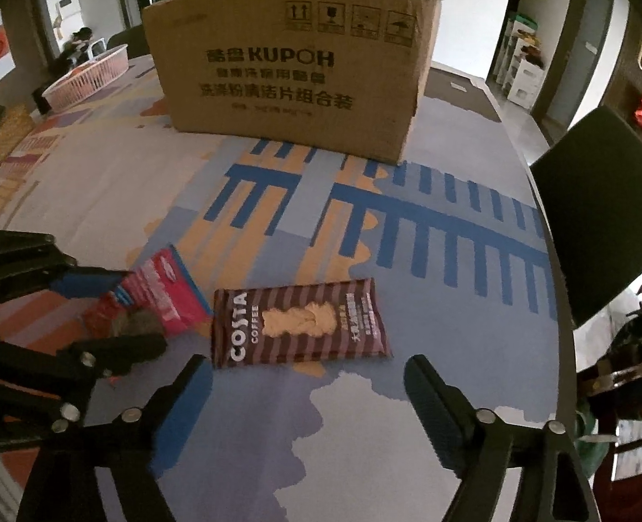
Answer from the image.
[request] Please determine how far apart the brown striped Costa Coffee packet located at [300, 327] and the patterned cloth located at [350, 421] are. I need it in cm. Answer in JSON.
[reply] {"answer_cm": 5}
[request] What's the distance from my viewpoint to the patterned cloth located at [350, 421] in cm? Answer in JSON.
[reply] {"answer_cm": 12}
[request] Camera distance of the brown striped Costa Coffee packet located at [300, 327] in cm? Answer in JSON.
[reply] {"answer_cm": 14}
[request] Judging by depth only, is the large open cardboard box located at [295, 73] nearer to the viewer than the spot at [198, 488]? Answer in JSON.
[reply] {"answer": false}
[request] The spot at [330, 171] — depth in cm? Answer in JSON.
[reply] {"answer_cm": 22}
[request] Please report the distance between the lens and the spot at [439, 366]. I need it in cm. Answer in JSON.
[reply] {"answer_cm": 14}
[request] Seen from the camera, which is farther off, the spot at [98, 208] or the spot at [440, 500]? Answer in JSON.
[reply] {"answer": "spot at [98, 208]"}
